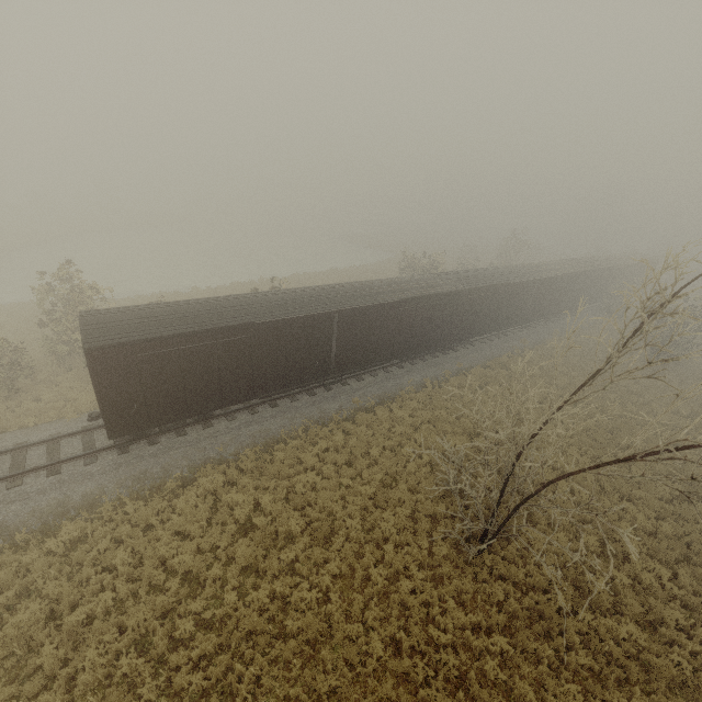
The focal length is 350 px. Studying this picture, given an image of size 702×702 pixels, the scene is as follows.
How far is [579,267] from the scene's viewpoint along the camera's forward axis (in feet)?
99.1

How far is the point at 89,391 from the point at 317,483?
42.4ft

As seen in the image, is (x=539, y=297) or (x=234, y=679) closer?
(x=234, y=679)

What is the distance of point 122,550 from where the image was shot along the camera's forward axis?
33.8ft

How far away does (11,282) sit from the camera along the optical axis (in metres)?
31.6

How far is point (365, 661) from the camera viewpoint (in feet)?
29.0

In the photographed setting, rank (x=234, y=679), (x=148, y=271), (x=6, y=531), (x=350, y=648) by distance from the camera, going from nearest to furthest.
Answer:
(x=234, y=679), (x=350, y=648), (x=6, y=531), (x=148, y=271)

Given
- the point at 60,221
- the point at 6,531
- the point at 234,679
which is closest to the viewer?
the point at 234,679

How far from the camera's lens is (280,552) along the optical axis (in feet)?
36.7

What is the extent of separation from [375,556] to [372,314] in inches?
410

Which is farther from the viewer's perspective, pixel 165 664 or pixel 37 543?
pixel 37 543

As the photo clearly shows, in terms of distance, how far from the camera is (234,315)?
45.3ft

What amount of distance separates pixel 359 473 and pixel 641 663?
31.3 ft

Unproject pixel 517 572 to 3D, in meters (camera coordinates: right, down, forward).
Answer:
(5.20, 6.91, 10.98)

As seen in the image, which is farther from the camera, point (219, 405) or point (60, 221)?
point (60, 221)

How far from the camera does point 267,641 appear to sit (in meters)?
8.88

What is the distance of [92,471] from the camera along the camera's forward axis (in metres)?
12.6

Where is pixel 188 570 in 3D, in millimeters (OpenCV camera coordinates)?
(-4840, 6535, 10430)

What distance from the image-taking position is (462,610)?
10.1 meters
